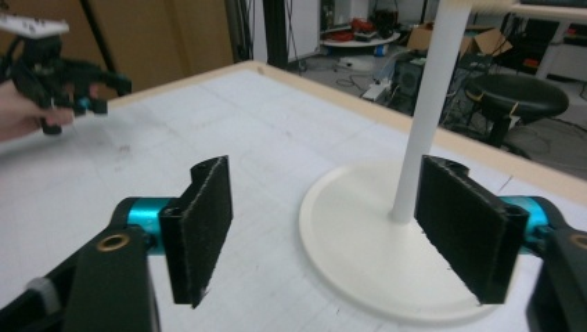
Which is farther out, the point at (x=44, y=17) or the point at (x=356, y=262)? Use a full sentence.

Of the point at (x=44, y=17) and the point at (x=356, y=262), the camera is farther from the point at (x=44, y=17).

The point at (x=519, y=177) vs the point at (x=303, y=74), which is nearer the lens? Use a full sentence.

In the depth comparison of the point at (x=519, y=177) and the point at (x=303, y=74), the closer one is the point at (x=519, y=177).

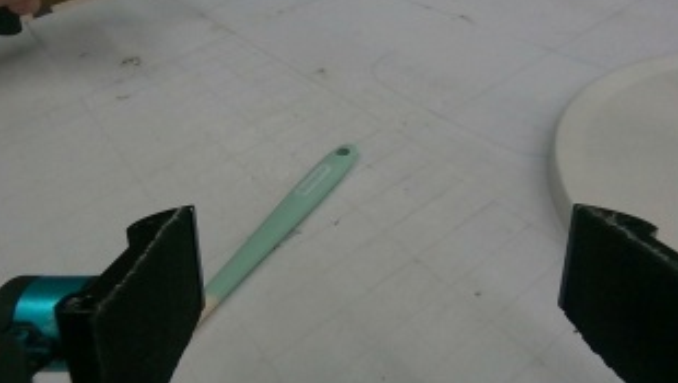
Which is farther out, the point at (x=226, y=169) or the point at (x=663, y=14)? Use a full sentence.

Of the point at (x=226, y=169) and the point at (x=663, y=14), the camera is farther from the point at (x=663, y=14).

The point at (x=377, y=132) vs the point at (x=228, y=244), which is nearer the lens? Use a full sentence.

In the depth comparison of the point at (x=377, y=132) and the point at (x=228, y=244), the closer one is the point at (x=228, y=244).

